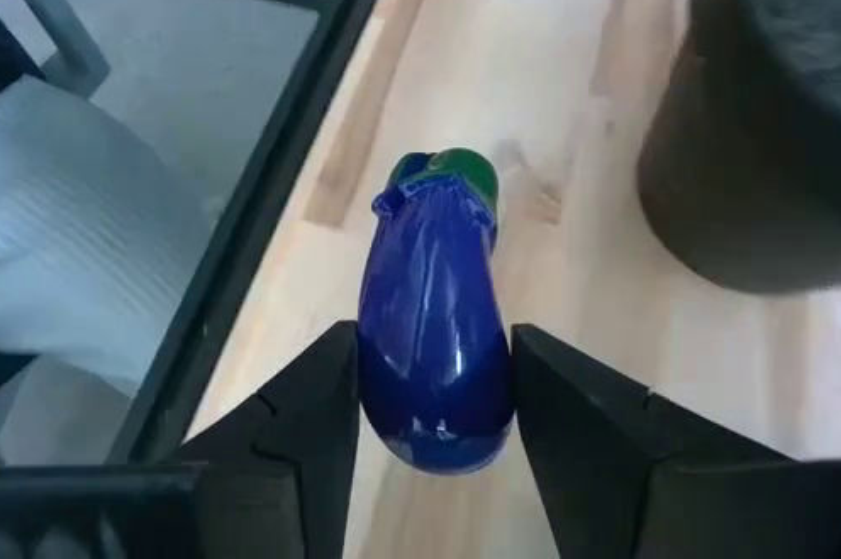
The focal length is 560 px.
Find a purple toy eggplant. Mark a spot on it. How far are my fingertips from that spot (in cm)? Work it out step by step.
Where the fingertips would meet: pixel (447, 346), depth ≈ 10.9 cm
Purple toy eggplant: pixel (433, 288), depth ≈ 9.9 cm
Ahead = object depth - fingertip depth = 9.9 - 10.9 = -1.0 cm
Right of the fingertips ≈ -0.4 cm
Down from the fingertips ≈ -1.2 cm
Straight-line distance = sqrt(ahead^2 + right^2 + down^2) = sqrt((-1.0)^2 + (-0.4)^2 + (-1.2)^2) = 1.6 cm
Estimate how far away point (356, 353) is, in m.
0.100
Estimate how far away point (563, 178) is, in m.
0.207
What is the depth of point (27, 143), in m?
0.455
